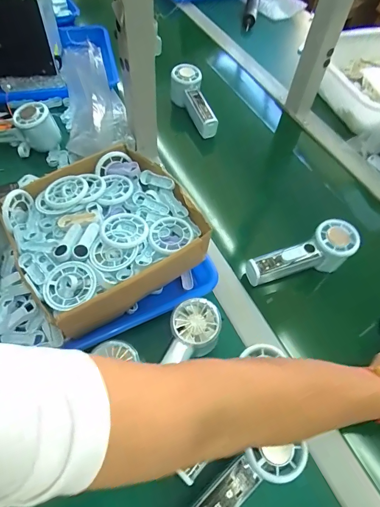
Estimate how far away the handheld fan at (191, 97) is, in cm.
63.9
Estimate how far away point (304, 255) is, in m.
0.434
